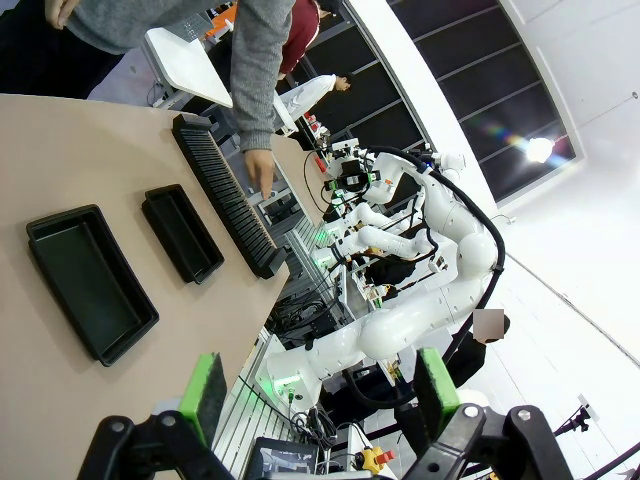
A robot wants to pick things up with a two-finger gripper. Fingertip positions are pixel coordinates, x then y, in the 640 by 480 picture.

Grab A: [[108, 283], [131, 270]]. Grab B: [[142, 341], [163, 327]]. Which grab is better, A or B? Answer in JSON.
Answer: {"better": "A", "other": "finger_hits_object"}

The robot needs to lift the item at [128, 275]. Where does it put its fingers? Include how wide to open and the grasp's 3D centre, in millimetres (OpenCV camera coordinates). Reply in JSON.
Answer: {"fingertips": [[118, 330], [136, 350]], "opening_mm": 36, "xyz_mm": [-253, 125, 418]}

